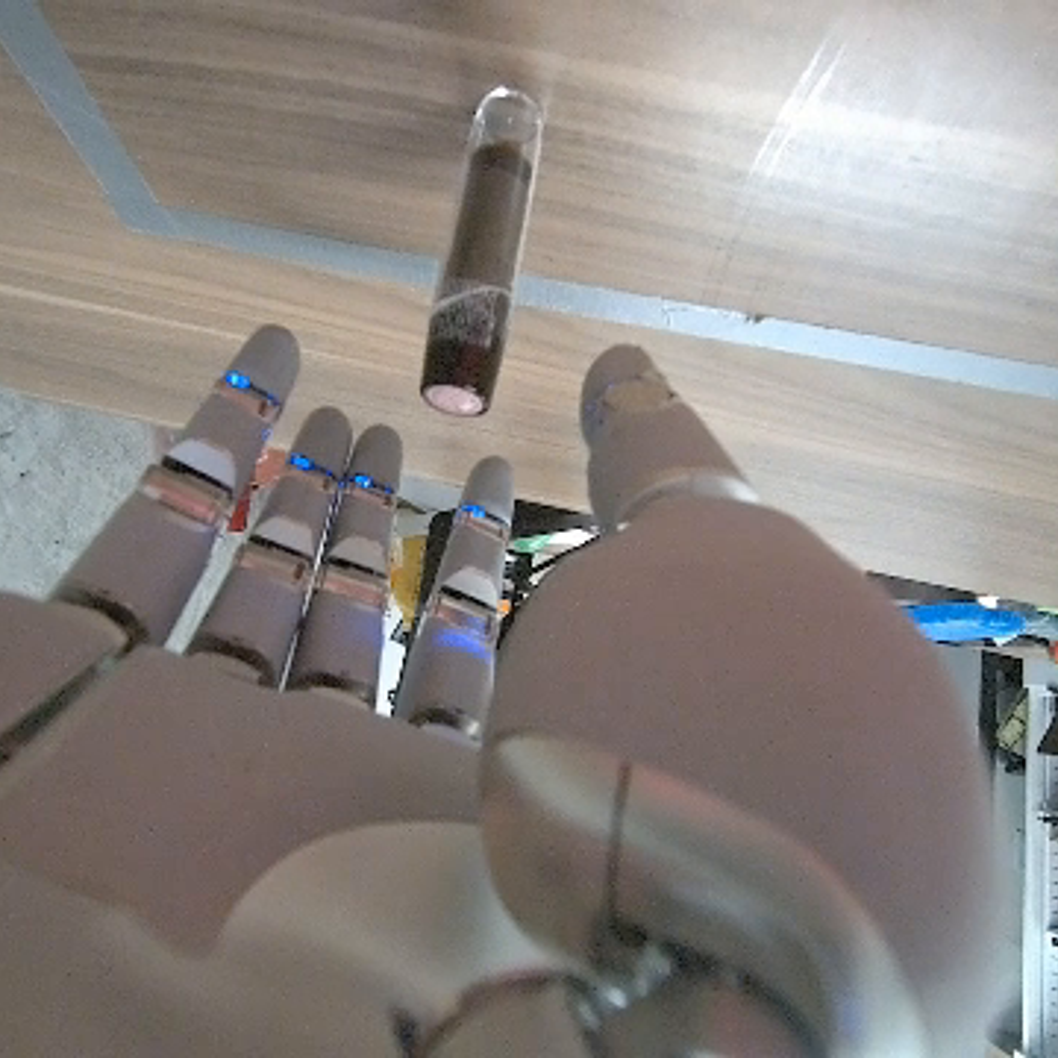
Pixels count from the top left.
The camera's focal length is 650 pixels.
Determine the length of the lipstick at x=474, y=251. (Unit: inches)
3.2 inches
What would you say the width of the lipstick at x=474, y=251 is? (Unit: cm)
1.7 centimeters
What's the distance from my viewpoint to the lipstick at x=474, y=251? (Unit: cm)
15.4 centimeters
